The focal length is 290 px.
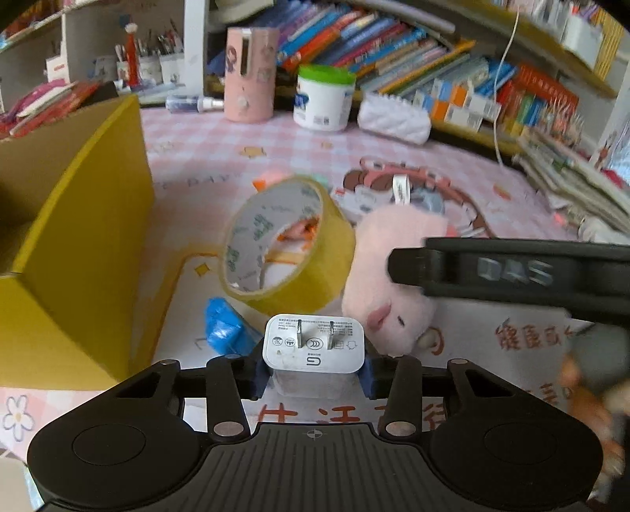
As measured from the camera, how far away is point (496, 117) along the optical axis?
1.570 feet

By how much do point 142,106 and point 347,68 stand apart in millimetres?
453

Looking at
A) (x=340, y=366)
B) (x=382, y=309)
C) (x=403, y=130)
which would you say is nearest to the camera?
(x=340, y=366)

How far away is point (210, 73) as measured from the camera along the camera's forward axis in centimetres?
48.3

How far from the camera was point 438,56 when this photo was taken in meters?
0.447

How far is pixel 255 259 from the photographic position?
0.732ft

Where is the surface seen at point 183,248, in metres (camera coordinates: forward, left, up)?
(0.242, 0.118, 0.021)

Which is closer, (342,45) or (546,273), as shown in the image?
(546,273)

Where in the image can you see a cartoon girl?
(231, 59)

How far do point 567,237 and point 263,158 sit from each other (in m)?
0.531

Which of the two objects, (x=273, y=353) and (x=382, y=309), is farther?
(x=382, y=309)

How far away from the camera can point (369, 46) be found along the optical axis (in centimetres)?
45.3

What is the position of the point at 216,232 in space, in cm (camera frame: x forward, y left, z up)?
(26.1, 9.2, 3.7)

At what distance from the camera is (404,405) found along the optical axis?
70 millimetres

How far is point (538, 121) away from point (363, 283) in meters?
0.707

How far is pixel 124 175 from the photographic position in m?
0.187

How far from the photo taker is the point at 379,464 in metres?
0.049

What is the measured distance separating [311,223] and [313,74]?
0.290 m
